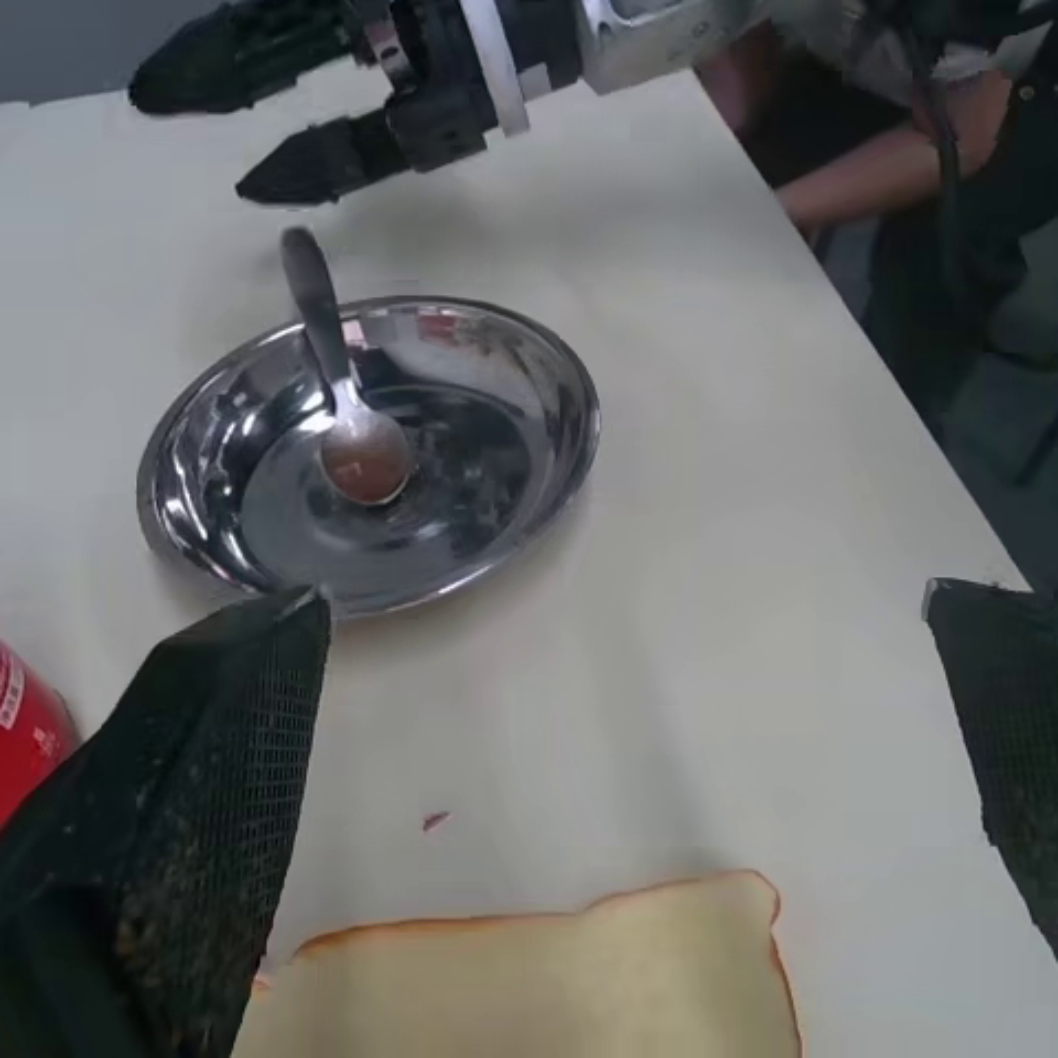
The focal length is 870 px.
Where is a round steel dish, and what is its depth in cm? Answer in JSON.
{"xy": [494, 397], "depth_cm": 28.9}
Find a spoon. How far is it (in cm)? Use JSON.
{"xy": [366, 457], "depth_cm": 27.2}
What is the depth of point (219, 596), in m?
0.257
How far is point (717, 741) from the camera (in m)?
0.211
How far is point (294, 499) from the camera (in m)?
0.276
